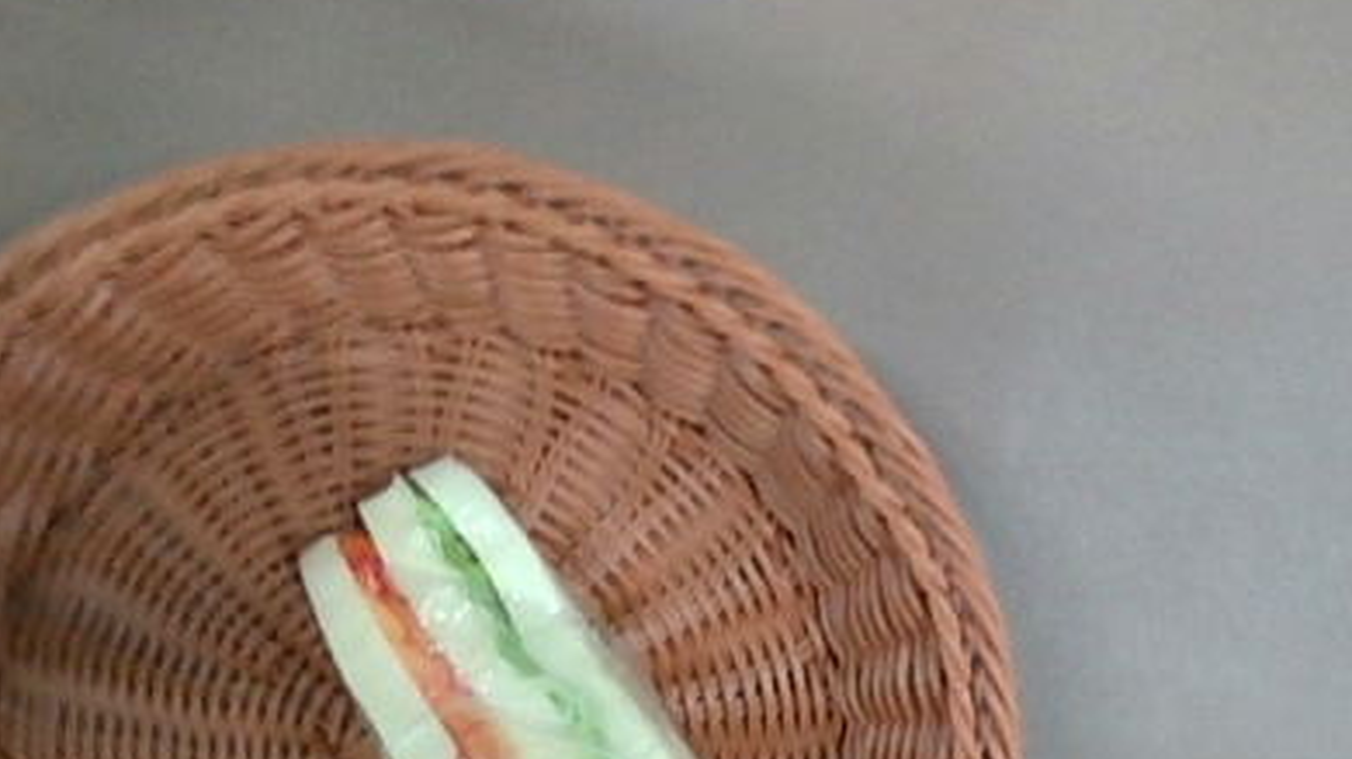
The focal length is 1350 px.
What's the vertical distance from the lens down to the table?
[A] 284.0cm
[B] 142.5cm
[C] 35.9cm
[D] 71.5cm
[C] 35.9cm

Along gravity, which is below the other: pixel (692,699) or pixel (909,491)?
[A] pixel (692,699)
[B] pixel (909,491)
[A] pixel (692,699)

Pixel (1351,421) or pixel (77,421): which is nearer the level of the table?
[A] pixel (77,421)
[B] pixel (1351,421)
[B] pixel (1351,421)

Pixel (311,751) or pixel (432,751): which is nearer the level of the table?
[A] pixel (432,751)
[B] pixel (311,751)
[B] pixel (311,751)

